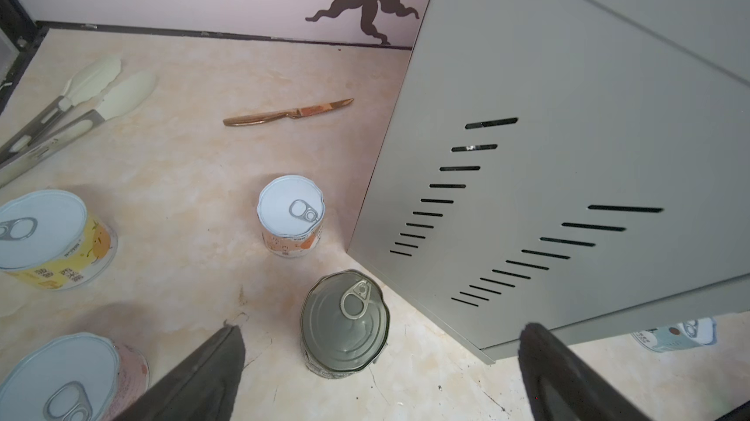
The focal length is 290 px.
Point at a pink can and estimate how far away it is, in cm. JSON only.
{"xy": [68, 390], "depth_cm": 21.6}
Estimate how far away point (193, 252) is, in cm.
34.0
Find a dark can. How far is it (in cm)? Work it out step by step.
Location: (344, 326)
Endpoints: (301, 336), (389, 311)
Span in pixels = √((389 - 301)² + (336 - 311)²) = 91 px
Physical span ≈ 7.3 cm
Depth = focal length × physical span / span in pixels = 290 × 7.3 / 91 = 23.3 cm
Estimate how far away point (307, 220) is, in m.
0.33
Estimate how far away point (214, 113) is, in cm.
45.3
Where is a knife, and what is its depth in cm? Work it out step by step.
Location: (287, 114)
Endpoints: (224, 124), (349, 104)
Span in pixels = √((349 - 224)² + (124 - 104)²) = 127 px
Physical span ≈ 20.2 cm
Depth = focal length × physical span / span in pixels = 290 × 20.2 / 127 = 46.1 cm
